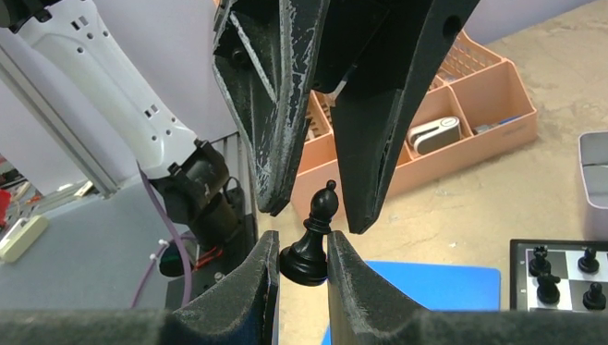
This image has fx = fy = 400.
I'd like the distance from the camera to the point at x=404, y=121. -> 14.1 cm
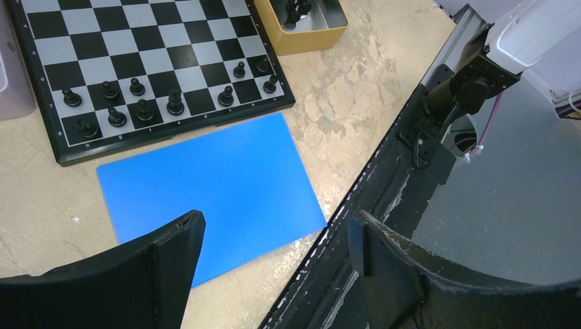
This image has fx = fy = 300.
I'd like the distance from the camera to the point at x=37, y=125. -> 30.8 cm
